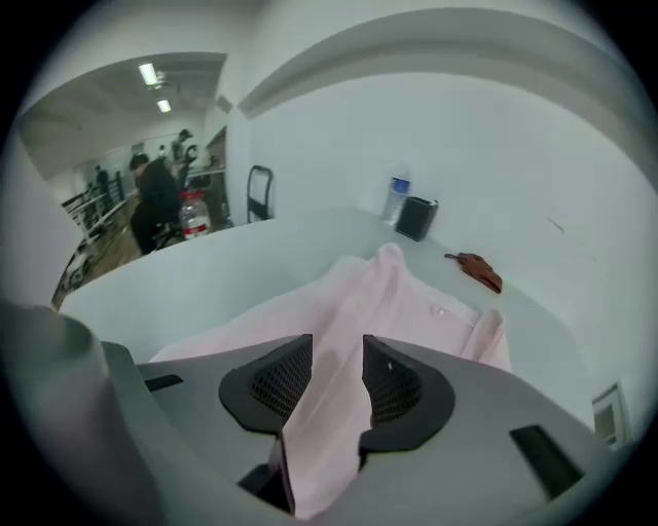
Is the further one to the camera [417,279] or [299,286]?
[417,279]

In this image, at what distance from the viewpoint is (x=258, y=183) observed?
4.104 feet

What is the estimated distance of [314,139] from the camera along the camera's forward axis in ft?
2.26

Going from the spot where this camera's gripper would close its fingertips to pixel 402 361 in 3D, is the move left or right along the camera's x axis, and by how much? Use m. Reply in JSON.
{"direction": "right", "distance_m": 0.042}

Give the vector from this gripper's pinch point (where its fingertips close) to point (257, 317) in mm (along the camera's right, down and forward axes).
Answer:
(-87, 17, 65)

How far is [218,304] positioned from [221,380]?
0.17 m

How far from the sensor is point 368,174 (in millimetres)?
562

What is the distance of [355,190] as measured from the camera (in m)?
0.63

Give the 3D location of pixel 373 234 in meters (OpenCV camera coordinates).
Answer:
(0.111, -0.073, 0.427)

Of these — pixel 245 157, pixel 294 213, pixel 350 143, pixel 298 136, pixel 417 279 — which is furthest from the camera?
pixel 245 157

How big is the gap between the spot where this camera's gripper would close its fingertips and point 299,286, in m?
0.13

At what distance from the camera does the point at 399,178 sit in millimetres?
476

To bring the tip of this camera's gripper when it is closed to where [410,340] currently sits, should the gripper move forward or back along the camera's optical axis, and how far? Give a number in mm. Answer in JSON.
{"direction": "forward", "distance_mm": 66}

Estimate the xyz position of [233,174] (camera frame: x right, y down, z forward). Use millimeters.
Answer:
(-1125, -971, 1429)

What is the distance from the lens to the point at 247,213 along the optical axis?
1530mm

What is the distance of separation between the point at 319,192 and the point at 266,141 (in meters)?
0.80

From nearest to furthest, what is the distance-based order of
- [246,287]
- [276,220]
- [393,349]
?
[393,349], [246,287], [276,220]

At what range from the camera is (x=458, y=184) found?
1.189 ft

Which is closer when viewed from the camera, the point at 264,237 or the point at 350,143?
the point at 264,237

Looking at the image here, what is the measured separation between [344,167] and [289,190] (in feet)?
1.64

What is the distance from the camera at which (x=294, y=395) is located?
0.08 metres

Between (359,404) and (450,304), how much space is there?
22.7 cm

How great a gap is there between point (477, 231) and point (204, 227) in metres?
1.69

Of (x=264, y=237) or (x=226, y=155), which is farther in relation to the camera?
(x=226, y=155)

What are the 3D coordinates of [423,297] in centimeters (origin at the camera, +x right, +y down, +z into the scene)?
(15.2, 6.3, 24.1)

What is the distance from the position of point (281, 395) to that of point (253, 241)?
0.30 m

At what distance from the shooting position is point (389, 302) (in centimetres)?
22.0
